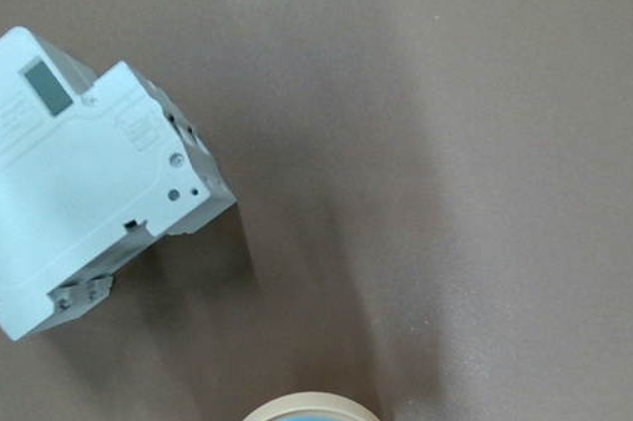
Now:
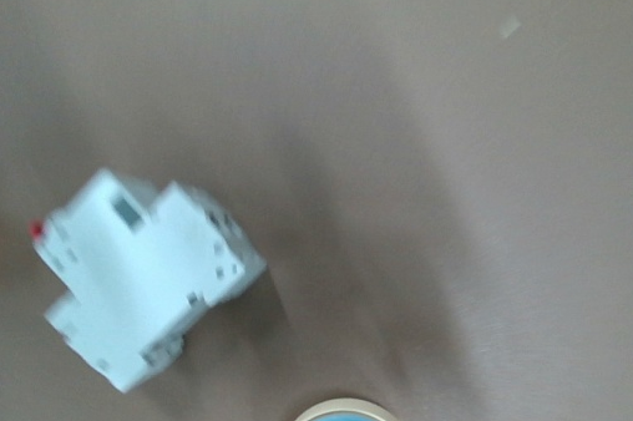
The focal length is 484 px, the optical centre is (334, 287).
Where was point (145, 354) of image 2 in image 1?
[52, 291]
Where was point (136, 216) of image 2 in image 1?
[61, 94]
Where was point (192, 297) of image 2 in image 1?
[130, 220]
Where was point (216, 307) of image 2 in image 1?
[162, 239]
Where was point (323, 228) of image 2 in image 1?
[317, 162]
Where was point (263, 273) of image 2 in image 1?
[230, 209]
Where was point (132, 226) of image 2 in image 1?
[54, 108]
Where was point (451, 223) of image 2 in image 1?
[480, 180]
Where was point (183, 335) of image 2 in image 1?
[112, 273]
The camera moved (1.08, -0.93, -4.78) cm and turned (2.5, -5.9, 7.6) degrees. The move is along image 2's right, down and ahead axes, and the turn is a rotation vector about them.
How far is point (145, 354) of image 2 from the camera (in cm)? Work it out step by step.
Match in image 1: (52, 291)
Lens distortion: small
Corrected for the turn = (52, 291) rotated by (-2.5, 5.9, -7.6) degrees = (119, 344)
Disparity in x = 119 - 145 = -26 px
Pixels from centre = 119 - 334 = -215 px
Depth = (focal length * move right - pixels from centre * move ahead) / disparity = (484 * 1.08 - (-215) * (-4.78)) / (-26) = (522.72 - 1027.7) / (-26) = -504.98 / (-26) = 19.4 cm
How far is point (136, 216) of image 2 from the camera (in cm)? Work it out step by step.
Match in image 1: (61, 94)
Lens distortion: small
Corrected for the turn = (61, 94) rotated by (-2.5, 5.9, -7.6) degrees = (107, 159)
Disparity in y = 159 - 216 = -57 px
Pixels from centre = 159 - 287 = -128 px
Depth = (focal length * move down - pixels from centre * move ahead) / disparity = (484 * (-0.93) - (-128) * (-4.78)) / (-57) = (-450.12 - 611.84) / (-57) = -1061.96 / (-57) = 18.6 cm
